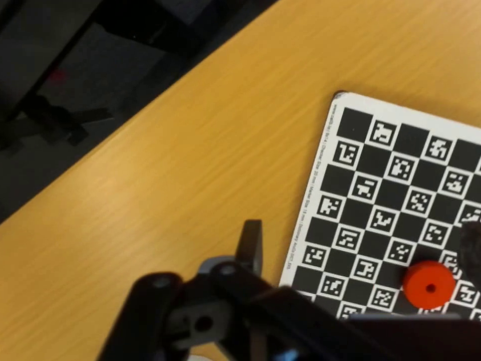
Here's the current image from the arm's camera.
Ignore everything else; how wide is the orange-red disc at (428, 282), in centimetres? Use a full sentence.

A grasp on the orange-red disc at (428, 282) requires a jaw opening of about 3.7cm.

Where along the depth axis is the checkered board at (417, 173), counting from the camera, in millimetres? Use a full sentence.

The checkered board at (417, 173) appears at a camera distance of 256mm.

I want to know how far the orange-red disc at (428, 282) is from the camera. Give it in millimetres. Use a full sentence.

Relative to the camera, the orange-red disc at (428, 282) sits at a depth of 265mm.

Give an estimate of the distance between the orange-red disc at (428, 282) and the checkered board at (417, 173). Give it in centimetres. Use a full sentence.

Measured point to point, the orange-red disc at (428, 282) and the checkered board at (417, 173) are 7.9cm apart.

